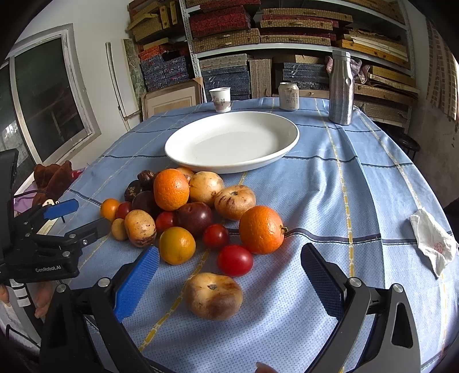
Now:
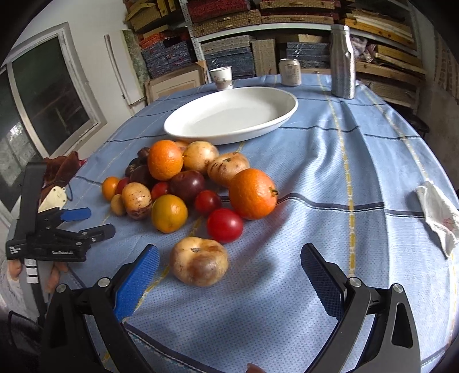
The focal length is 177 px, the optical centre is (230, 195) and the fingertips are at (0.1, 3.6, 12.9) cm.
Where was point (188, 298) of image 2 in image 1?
[203, 331]
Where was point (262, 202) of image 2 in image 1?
[273, 240]
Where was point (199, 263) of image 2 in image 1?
[219, 301]
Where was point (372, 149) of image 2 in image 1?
[369, 179]
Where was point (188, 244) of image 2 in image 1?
[203, 281]
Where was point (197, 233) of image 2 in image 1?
[205, 266]
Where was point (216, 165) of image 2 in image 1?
[225, 199]
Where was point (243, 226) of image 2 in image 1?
[252, 261]
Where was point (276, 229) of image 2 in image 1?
[284, 264]
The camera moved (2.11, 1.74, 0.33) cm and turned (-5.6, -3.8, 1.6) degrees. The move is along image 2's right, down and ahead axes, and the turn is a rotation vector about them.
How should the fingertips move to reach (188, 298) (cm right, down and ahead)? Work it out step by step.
Match in image 1: (203, 331)
Lens distortion: large, but it mostly cancels out here
With the camera's turn undone = (203, 331) rotated by (5.6, 3.8, -1.6) degrees = (220, 305)
Parallax in x = 220 - 188 = 32 px
Pixels from centre = 220 - 230 = -10 px
Depth = (focal length × move right - pixels from centre × move ahead) / parallax = (177 × 2.11 - (-10) × 0.33) / 32 = (373.47 - (-3.3)) / 32 = 376.77 / 32 = 11.8 cm
Right of the camera ≈ -3.3 cm
Down from the camera ≈ 8.0 cm
Offset = (right, down, depth) - fingertips = (-3.3, 8.0, 11.8) - (0.1, 3.6, 12.9) = (-3.4, 4.4, -1.1) cm
Would the fingertips close on that exact spot? no
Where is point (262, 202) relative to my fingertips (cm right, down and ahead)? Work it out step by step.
Match in image 1: (273, 240)
Lens distortion: small
With the camera's turn undone = (273, 240) rotated by (5.6, 3.8, -1.6) degrees = (286, 221)
Parallax in x = 286 - 262 = 24 px
Pixels from centre = 286 - 230 = 56 px
Depth = (focal length × move right - pixels from centre × move ahead) / parallax = (177 × 2.11 - 56 × 0.33) / 24 = (373.47 - 18.48) / 24 = 354.99 / 24 = 14.8 cm
Right of the camera = (x - centre x) × depth / focal length = (262 - 230) × 14.8 / 177 = 2.7 cm
Down from the camera = (y - centre y) × depth / focal length = (202 - 195) × 14.8 / 177 = 0.6 cm
Offset = (right, down, depth) - fingertips = (2.7, 0.6, 14.8) - (0.1, 3.6, 12.9) = (2.6, -3.0, 1.9) cm
Would the fingertips close on that exact spot? no
